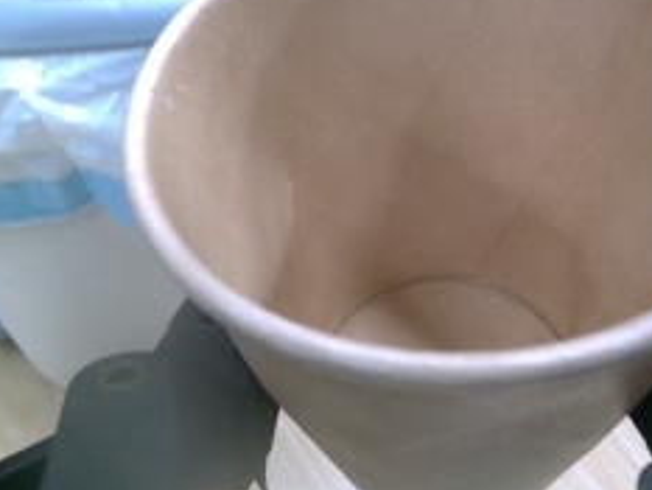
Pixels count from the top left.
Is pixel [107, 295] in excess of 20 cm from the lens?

yep

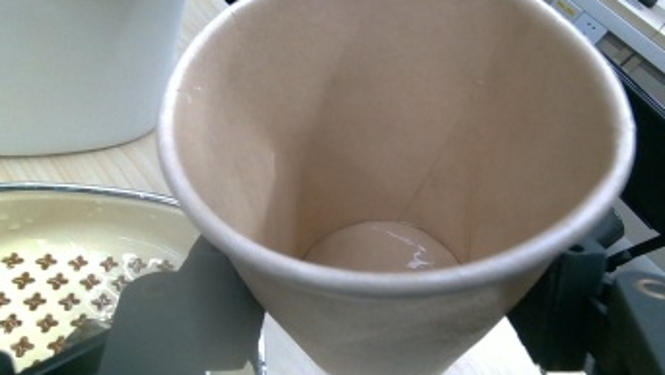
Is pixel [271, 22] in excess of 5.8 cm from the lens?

yep

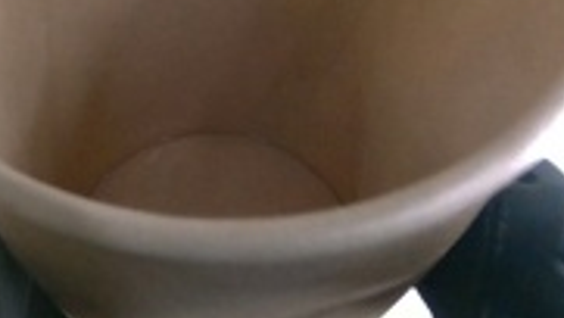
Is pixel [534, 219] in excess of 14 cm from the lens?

nope

